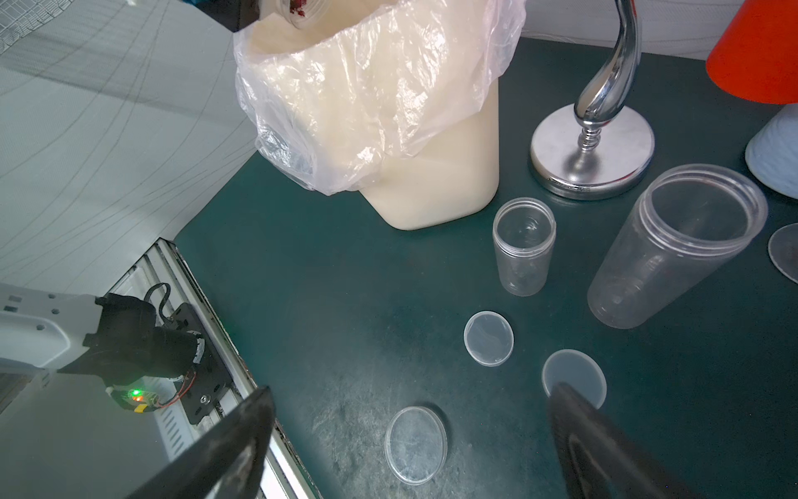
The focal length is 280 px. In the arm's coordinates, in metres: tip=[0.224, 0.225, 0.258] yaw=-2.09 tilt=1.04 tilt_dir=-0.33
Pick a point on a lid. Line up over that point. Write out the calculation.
Lid: at (574, 375)
Spot straight below the gripper: (480, 418)
Error right in the picture ≈ 0.098 m
Error up in the picture ≈ 0.035 m
Picture right, in the arm's axes = (cos(yaw), sin(yaw)) = (cos(-2.09), sin(-2.09)) = (-0.496, -0.868)
Picture up, in the arm's axes = (-sin(yaw), cos(yaw)) = (0.868, -0.496)
Move = error right · picture right + error up · picture up = 0.098 · (-0.496, -0.868) + 0.035 · (0.868, -0.496) = (-0.018, -0.102) m
Goal = tip + move = (0.224, 0.225) + (-0.018, -0.102) = (0.206, 0.123) m
Distance to move = √((-0.018)² + (-0.102)²) = 0.104 m
Lined up before the move (within 0.02 m)? 0.104 ≥ 0.02, so no
